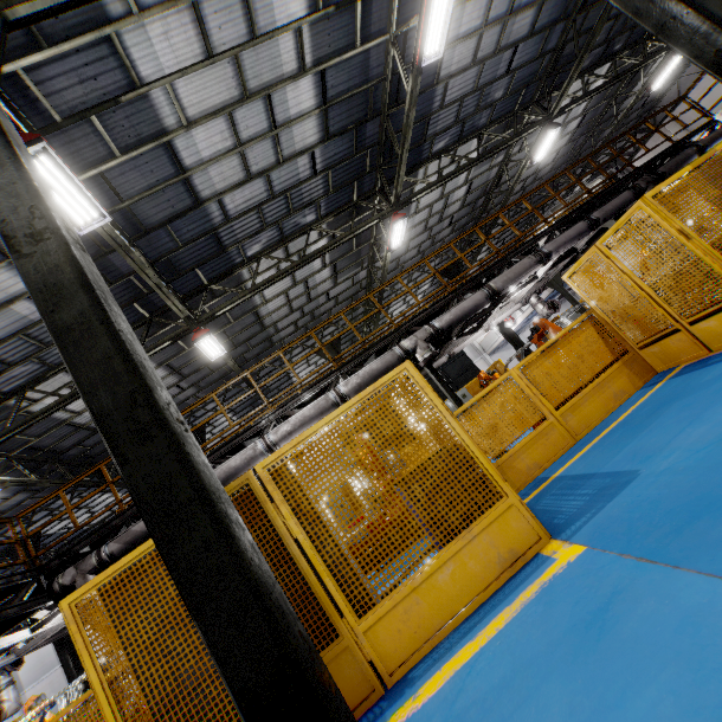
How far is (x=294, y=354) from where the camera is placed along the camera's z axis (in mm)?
20990

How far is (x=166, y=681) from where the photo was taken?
3.24 metres

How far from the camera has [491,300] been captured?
1031cm

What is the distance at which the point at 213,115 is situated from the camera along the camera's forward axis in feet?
25.5

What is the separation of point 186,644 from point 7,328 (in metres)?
9.37

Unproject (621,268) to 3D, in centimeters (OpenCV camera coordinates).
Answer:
(404, -144, 589)

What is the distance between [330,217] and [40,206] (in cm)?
1029

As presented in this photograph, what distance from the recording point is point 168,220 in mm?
9139

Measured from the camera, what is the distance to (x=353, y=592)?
363cm

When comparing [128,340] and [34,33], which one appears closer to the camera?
[128,340]

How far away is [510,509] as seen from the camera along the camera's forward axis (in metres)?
3.77

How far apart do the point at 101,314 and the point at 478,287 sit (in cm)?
1136

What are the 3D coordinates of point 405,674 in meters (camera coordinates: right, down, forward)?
(0.38, 2.71, 3.28)

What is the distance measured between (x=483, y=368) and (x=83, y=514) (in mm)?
31381

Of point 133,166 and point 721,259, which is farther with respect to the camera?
point 133,166

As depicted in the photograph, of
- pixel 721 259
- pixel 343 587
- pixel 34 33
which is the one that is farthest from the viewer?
pixel 34 33

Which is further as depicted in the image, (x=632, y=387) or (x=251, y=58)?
(x=251, y=58)

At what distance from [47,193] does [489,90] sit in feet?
45.9

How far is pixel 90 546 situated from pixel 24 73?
974 centimetres

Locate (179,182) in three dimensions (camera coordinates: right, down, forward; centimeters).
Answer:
(-414, -405, 859)

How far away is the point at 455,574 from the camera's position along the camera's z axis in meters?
3.57

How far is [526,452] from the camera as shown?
5.93 meters

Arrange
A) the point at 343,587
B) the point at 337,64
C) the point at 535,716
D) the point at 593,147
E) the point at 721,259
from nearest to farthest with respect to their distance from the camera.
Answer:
the point at 535,716 < the point at 343,587 < the point at 721,259 < the point at 337,64 < the point at 593,147
